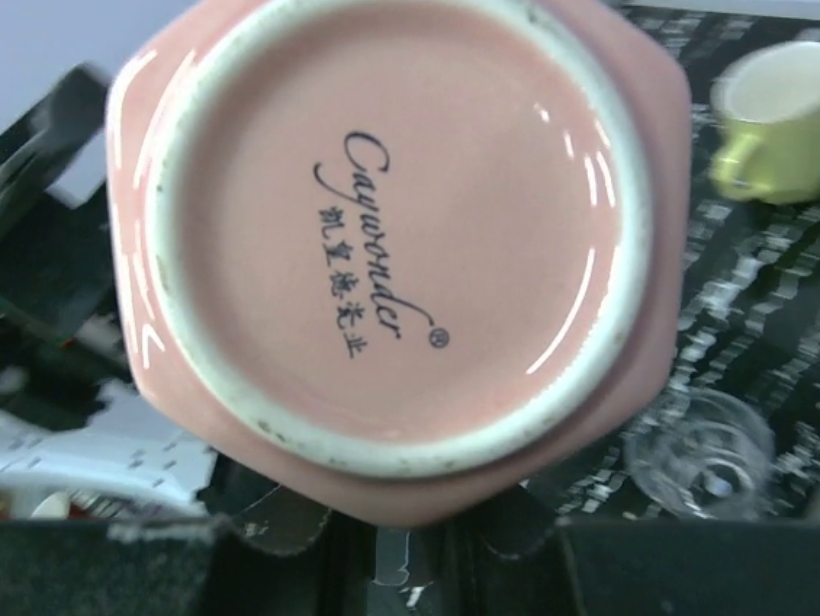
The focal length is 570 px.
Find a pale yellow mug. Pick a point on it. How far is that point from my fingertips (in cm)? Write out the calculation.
Where the fingertips would meet: at (401, 423), depth ≈ 14.9 cm
Pale yellow mug: at (781, 102), depth ≈ 42.3 cm
Forward = object depth - fingertip depth = 42.3 - 14.9 = 27.4 cm
Right of the fingertips ≈ 28.3 cm
Down from the fingertips ≈ -20.5 cm
Total distance = √(forward² + right² + down²) = √(27.4² + 28.3² + (-20.5)²) = 44.4 cm
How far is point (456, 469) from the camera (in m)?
0.08
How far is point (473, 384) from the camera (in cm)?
7.7
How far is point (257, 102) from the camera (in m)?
0.07
